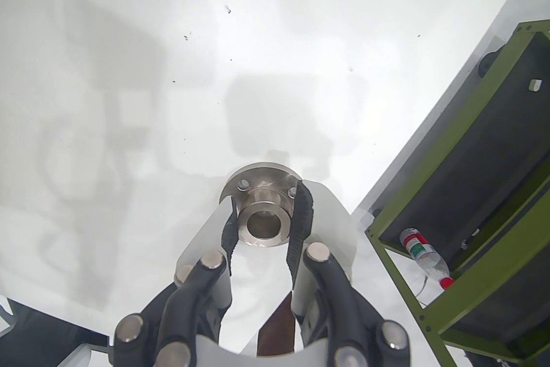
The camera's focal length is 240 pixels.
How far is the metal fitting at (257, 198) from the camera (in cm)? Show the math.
Physical size ≈ 4.5 cm
Edge pixels: (249, 244), (264, 163)
Apparent size = √((264 - 249)² + (244 - 163)²) = 82 px
Distance = focal length · physical size / apparent size = 240 · 4.5 / 82 = 13.2 cm
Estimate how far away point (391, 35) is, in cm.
10.1
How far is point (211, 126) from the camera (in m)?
0.124
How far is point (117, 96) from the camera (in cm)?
11.8
